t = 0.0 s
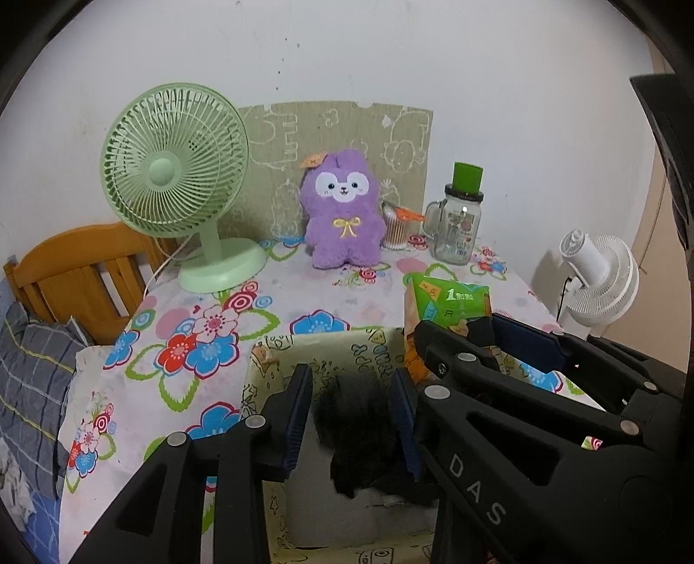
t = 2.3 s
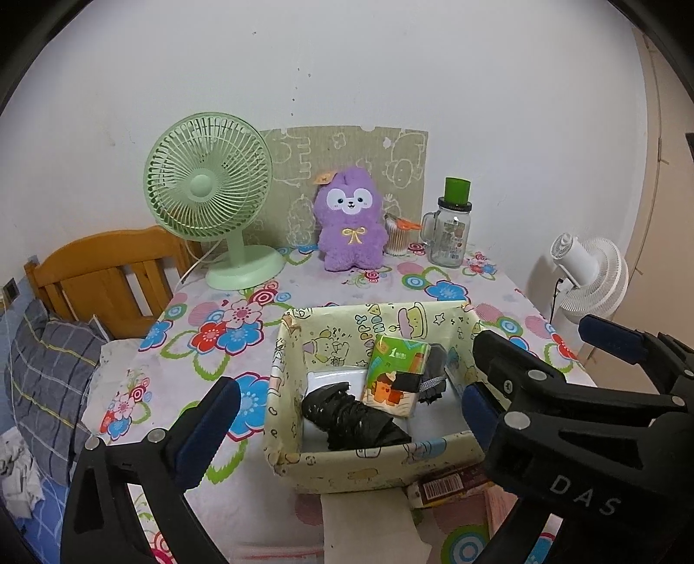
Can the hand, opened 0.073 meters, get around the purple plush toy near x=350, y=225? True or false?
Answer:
false
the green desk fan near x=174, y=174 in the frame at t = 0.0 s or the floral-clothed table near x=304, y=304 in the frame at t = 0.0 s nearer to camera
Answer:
green desk fan
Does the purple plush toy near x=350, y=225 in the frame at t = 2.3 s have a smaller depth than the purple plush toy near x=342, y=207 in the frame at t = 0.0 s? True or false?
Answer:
false
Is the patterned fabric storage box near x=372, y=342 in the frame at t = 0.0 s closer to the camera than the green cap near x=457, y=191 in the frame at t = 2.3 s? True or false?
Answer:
true
